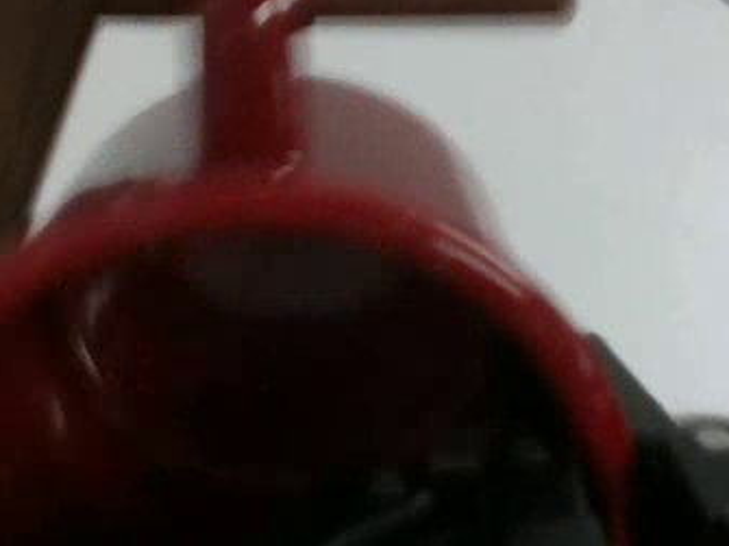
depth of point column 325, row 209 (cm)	14.3
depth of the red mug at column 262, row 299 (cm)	22.5
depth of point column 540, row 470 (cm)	14.2
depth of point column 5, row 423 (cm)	19.2
